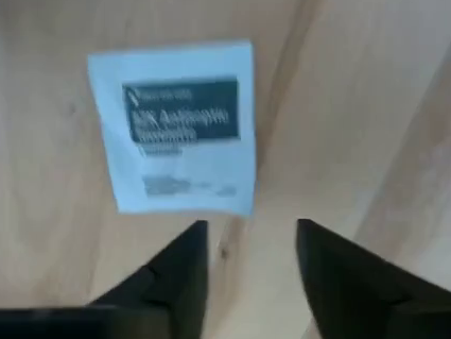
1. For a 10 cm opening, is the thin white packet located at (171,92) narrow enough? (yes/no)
Yes.
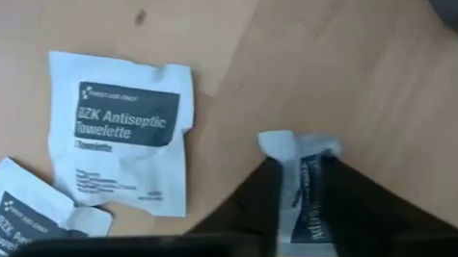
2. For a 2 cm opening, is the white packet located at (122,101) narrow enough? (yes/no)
No.
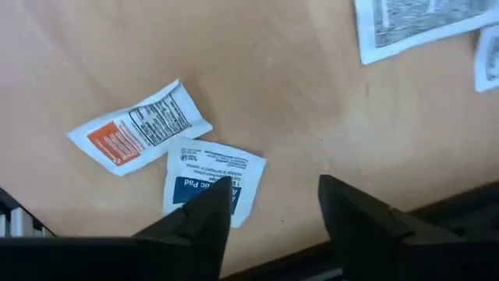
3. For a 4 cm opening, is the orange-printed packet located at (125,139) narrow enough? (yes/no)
Yes.
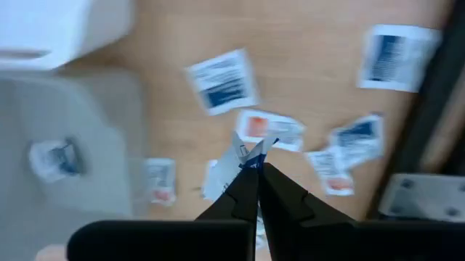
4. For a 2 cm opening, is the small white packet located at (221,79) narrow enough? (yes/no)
No.
